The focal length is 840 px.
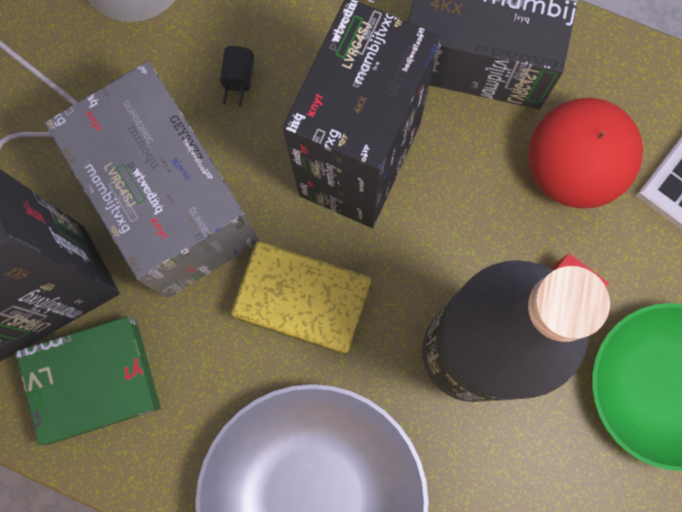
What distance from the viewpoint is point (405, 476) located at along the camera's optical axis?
1.998 ft

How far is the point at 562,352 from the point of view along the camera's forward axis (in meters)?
0.419

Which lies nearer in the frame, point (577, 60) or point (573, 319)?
point (573, 319)

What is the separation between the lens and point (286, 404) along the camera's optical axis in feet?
2.024

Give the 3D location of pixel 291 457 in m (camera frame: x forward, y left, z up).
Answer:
(0.628, 0.037, -0.150)

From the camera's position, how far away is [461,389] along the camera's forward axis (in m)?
0.539

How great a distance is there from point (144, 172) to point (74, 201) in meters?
0.126

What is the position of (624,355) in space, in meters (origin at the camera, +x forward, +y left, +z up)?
(0.636, -0.214, -0.075)

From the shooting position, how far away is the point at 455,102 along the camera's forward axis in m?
0.680

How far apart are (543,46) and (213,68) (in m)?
0.262

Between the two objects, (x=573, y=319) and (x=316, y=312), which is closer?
(x=573, y=319)

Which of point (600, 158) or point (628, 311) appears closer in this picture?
point (600, 158)

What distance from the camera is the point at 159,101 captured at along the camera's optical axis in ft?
1.906

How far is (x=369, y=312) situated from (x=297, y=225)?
8.8cm

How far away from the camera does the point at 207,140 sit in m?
0.677

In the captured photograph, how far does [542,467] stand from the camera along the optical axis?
0.628 metres

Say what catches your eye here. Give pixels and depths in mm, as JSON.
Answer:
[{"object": "plug", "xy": [236, 70], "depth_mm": 660}, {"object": "bowl", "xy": [662, 386], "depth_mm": 633}, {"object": "box", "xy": [359, 110], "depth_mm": 504}]

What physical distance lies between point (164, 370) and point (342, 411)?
14.1cm
